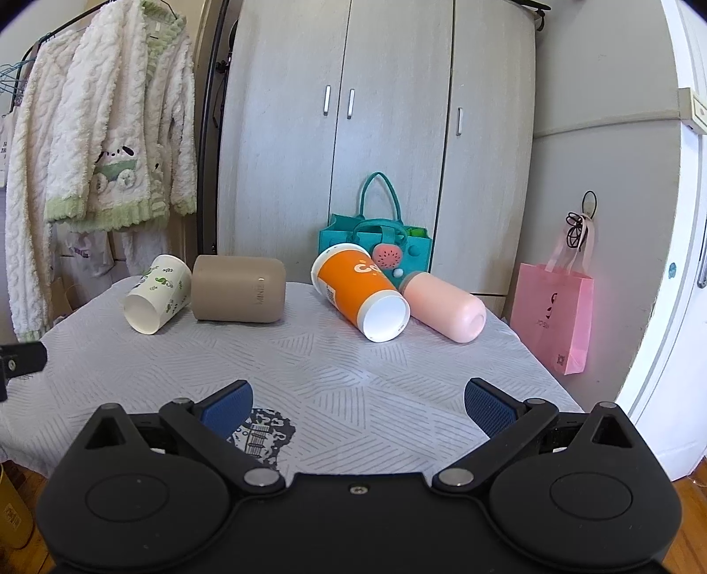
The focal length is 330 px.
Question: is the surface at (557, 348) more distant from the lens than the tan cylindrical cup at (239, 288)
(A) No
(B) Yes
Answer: B

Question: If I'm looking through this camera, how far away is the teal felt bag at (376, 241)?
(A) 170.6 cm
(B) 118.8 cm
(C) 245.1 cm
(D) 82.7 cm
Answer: D

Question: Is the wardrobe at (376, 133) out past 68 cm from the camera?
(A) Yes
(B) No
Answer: A

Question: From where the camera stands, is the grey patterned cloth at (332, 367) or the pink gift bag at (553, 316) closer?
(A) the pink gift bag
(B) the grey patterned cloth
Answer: B

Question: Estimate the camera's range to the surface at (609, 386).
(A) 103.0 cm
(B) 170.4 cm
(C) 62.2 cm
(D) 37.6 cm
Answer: C

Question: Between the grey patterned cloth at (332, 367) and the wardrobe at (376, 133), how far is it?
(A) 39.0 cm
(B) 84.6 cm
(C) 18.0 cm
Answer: B

